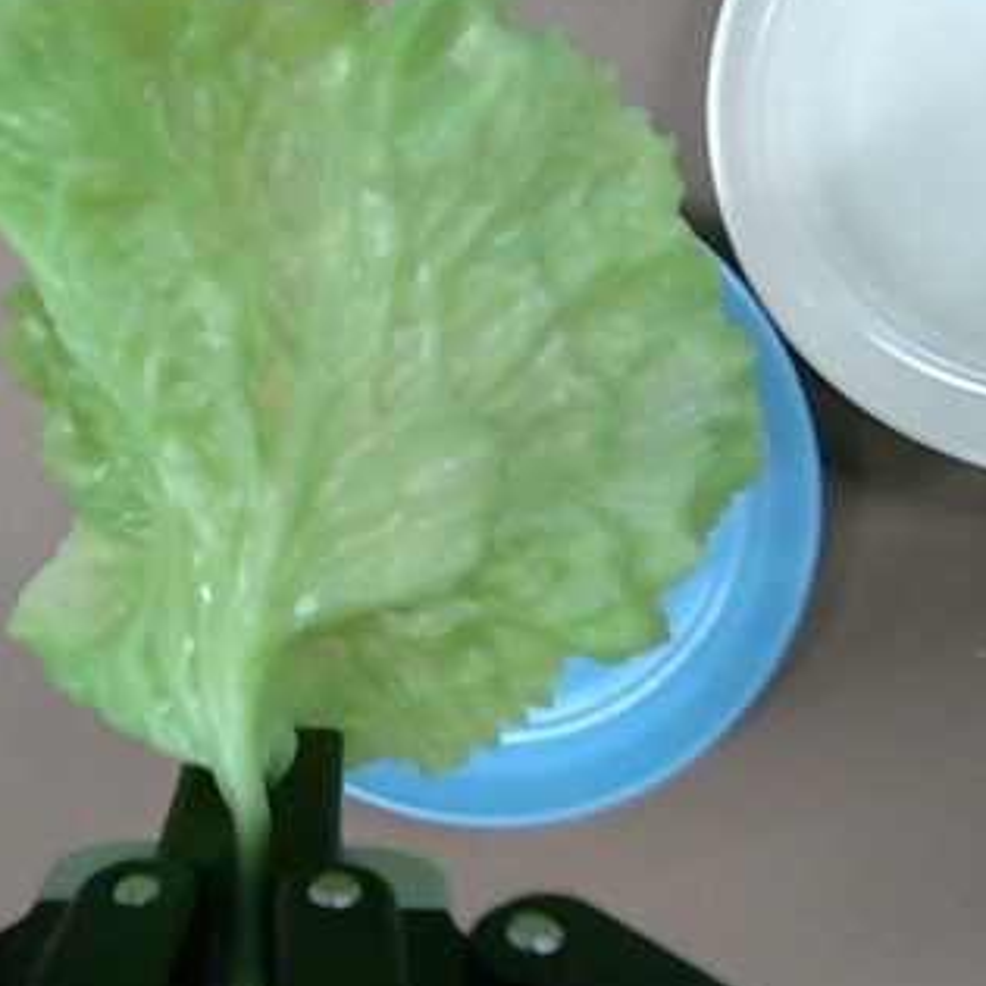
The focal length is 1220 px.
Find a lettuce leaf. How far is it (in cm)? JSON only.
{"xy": [383, 358], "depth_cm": 13.3}
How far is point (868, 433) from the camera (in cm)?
35.1
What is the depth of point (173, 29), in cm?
13.4
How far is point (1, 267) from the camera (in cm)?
41.8
